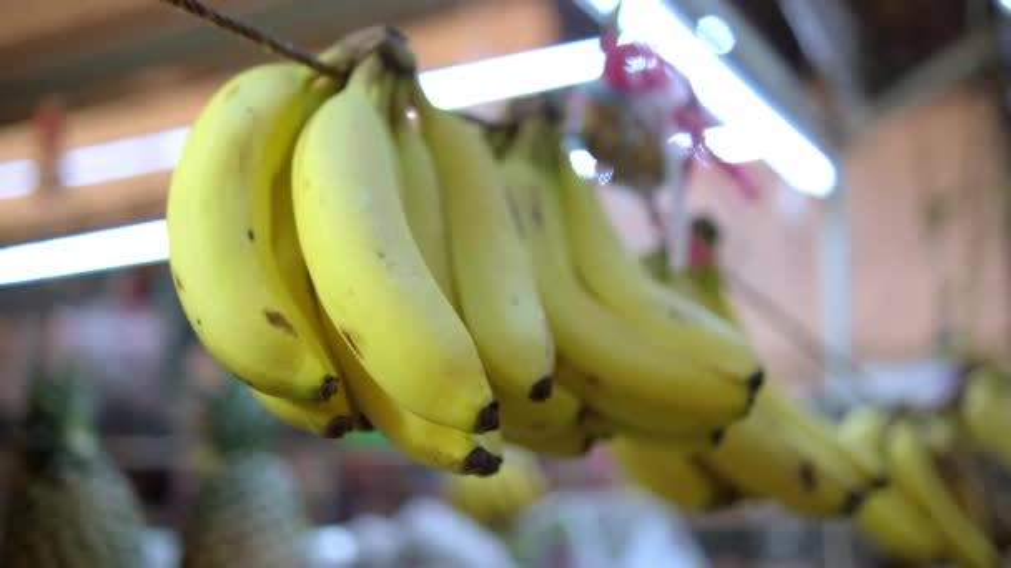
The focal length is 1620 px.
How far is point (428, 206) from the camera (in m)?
0.78
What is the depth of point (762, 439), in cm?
100.4
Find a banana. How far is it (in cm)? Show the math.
Location: (379, 266)
Endpoints: (320, 110), (446, 426)
Span in pixels = √((446 - 320)² + (426 - 110)²) = 340 px
Real span ≈ 14.5 cm
Distance from the camera = focal length · real span / span in pixels = 1620 · 14.5 / 340 = 69.1 cm
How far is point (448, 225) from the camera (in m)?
0.79
